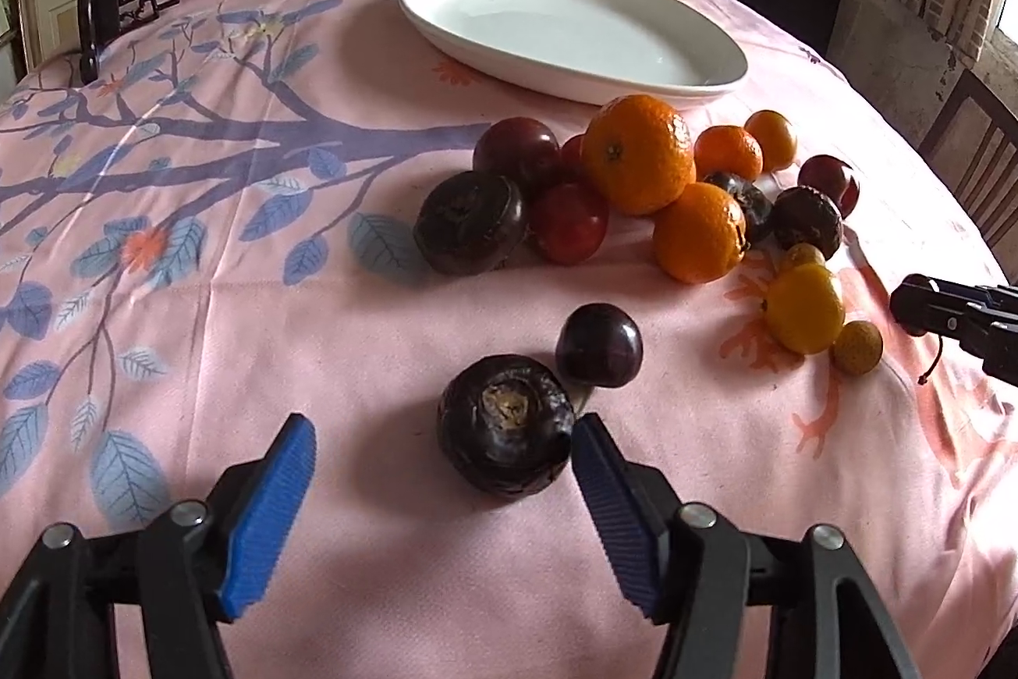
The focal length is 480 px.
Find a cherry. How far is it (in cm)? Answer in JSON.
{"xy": [567, 218], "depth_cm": 17.1}
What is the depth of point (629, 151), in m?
0.153
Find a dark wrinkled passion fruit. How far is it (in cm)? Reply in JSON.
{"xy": [507, 415], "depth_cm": 12.0}
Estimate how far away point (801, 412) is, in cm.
14.3
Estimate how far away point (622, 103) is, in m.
0.156
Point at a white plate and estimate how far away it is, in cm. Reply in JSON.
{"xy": [580, 35], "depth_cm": 31.7}
